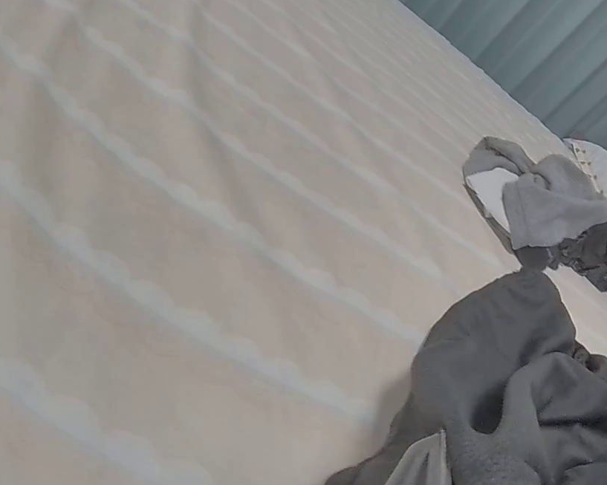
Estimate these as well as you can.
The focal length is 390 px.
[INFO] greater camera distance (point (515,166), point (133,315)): Point (515,166)
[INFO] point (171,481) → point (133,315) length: 8.4 cm
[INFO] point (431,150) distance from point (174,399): 43.2 cm
